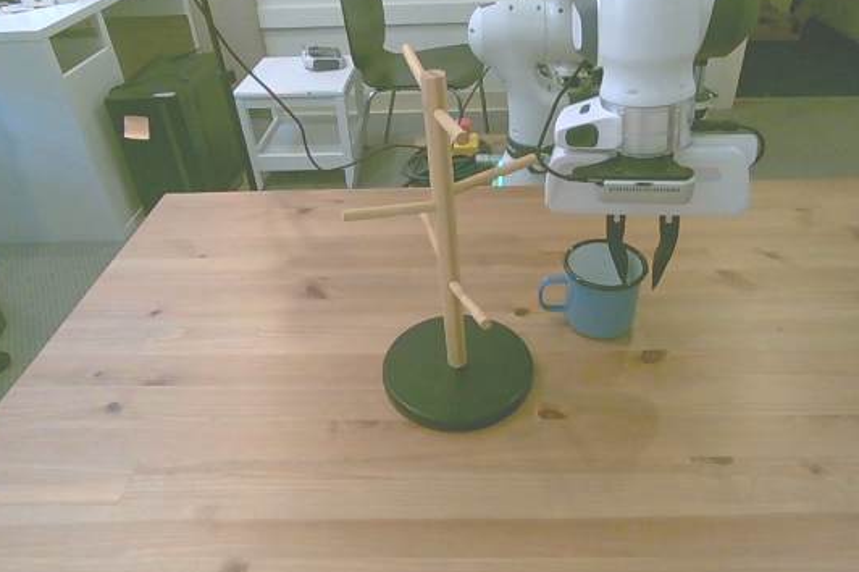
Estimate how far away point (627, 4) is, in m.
0.52
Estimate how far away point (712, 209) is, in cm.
61.7
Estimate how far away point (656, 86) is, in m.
0.55
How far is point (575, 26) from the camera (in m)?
0.62
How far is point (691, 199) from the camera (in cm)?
61.8
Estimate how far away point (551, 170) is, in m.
0.64
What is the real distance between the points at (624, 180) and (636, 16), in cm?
16.5
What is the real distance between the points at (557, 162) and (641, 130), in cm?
9.1
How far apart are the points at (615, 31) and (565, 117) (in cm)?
10.8
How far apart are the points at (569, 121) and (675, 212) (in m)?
0.14
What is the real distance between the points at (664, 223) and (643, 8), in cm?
22.6
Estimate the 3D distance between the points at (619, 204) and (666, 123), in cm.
10.6
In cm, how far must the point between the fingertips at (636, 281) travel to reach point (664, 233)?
7.6
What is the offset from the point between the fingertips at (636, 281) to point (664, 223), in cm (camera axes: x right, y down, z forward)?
1.1, -6.4, -5.7
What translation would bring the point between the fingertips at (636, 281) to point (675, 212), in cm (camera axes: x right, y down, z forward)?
1.7, -7.5, -7.4
